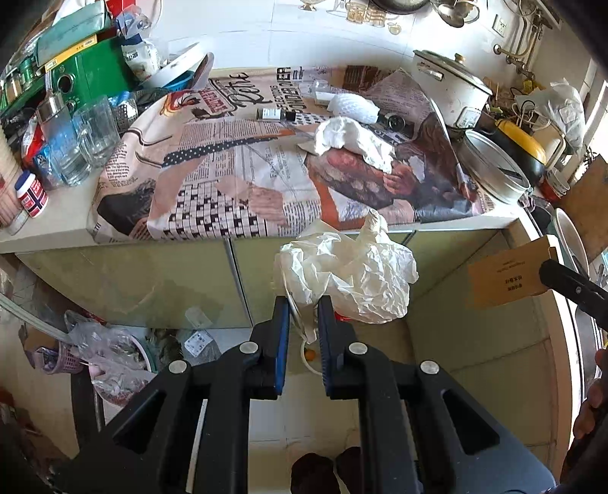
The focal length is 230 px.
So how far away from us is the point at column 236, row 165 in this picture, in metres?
Roughly 0.325 metres.

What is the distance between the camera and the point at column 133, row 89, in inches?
Maybe 15.1 inches.

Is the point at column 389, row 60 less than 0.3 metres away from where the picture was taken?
Nope

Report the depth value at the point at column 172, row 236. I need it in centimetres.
Approximately 27.1 centimetres.

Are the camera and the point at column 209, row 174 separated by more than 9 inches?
Yep

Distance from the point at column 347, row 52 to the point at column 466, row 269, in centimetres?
Roughly 77.6 centimetres in a straight line.

